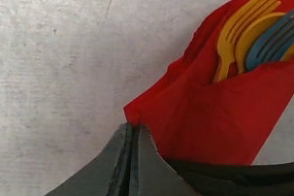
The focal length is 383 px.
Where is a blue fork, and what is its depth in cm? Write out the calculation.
Position in the image: (279, 37)
Edges: (265, 31), (286, 52)
Size in pixels = √((286 - 265)² + (52 - 31)²) = 30 px
Physical size ≈ 1.9 cm
Depth = focal length × physical size / size in pixels = 383 × 1.9 / 30 = 24.3 cm
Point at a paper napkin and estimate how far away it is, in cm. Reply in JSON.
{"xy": [229, 113], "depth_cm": 23.0}
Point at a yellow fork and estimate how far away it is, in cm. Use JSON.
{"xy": [241, 30], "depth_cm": 23.2}
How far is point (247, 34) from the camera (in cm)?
23.1
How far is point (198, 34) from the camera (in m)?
0.236
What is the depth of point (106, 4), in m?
0.230
